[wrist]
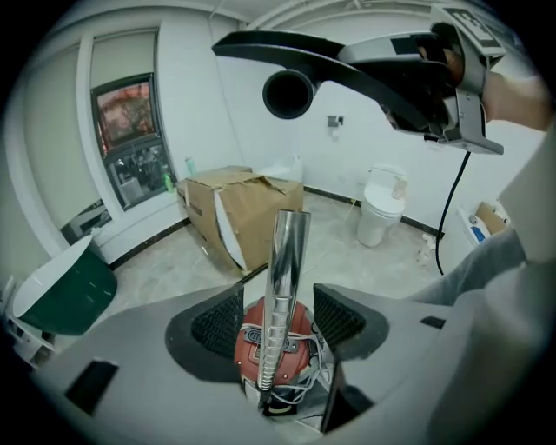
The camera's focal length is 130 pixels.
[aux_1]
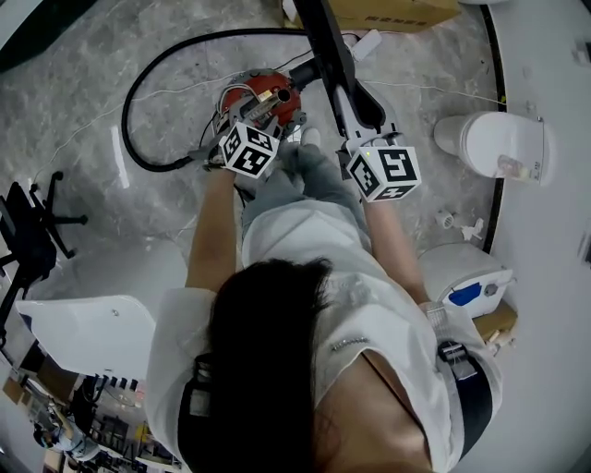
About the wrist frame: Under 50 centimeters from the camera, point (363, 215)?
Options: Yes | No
No
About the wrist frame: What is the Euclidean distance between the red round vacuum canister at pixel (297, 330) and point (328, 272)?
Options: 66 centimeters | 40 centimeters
66 centimeters
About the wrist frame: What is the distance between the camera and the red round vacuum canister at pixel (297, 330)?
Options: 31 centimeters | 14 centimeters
31 centimeters
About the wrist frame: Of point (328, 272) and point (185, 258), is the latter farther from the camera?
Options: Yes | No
Yes
